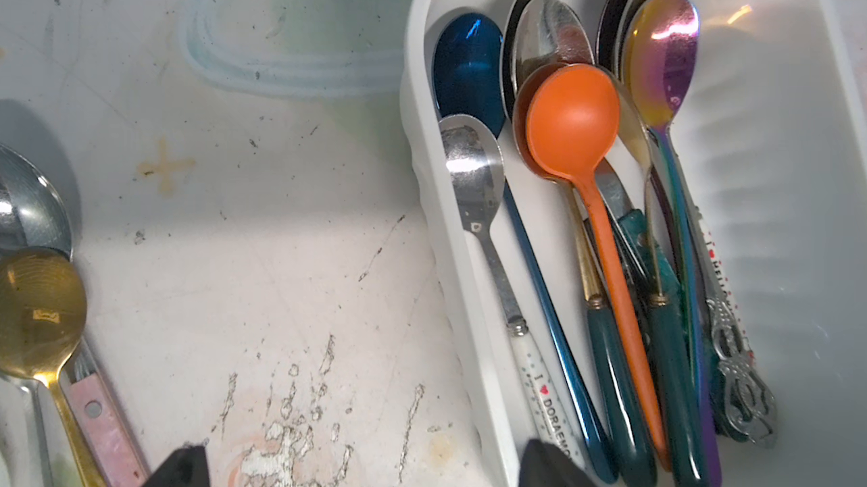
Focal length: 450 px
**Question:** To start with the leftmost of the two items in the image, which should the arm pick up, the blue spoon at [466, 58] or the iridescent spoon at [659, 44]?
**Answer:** the blue spoon

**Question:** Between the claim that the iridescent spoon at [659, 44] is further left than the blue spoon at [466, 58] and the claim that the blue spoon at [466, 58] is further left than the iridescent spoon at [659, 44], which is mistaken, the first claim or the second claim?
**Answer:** the first claim

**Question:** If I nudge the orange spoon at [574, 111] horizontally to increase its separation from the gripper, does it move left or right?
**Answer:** right

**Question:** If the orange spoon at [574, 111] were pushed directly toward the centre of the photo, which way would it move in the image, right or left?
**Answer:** left

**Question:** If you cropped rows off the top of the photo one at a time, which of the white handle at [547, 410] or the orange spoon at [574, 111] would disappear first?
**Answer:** the orange spoon

